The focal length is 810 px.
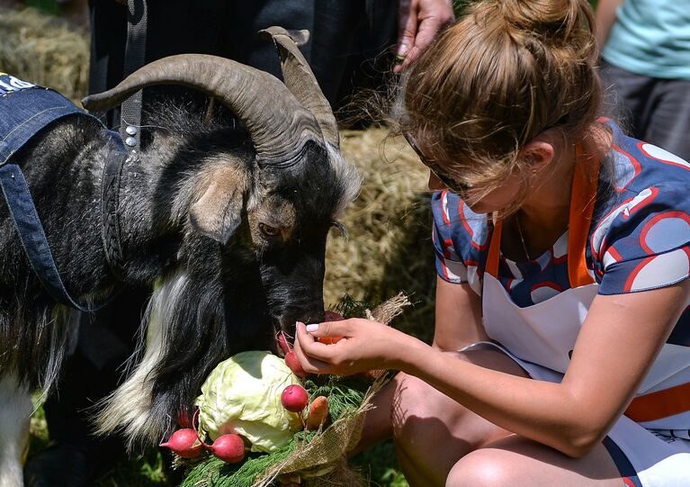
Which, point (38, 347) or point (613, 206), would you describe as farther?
point (38, 347)

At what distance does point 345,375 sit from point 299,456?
34cm

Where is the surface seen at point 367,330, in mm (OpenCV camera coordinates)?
(69, 266, 2480)

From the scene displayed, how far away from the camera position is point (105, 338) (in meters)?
3.78

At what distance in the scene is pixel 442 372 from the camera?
2471 mm

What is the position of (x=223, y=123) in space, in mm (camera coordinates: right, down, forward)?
(-482, -475, 3230)

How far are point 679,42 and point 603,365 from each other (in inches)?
69.7

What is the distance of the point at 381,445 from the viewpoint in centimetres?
404

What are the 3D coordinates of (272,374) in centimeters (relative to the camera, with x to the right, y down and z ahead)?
(-24, 43, 268)

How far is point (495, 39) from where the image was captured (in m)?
2.26

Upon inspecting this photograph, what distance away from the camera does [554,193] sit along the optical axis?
2.58m

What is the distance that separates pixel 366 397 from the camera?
2.63 m

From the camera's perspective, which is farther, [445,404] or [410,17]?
[410,17]

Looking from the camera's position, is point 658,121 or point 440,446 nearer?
point 440,446

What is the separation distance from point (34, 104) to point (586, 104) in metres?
1.87

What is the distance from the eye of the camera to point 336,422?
255 cm

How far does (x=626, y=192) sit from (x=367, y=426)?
1.28 meters

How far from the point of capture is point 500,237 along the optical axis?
9.18 feet

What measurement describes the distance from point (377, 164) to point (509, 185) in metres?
2.41

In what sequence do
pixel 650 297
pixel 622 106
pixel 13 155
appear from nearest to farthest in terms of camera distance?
pixel 650 297 → pixel 13 155 → pixel 622 106

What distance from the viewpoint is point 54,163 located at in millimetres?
2832

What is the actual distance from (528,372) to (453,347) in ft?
1.11

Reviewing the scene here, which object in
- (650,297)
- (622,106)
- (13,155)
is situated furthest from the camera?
(622,106)
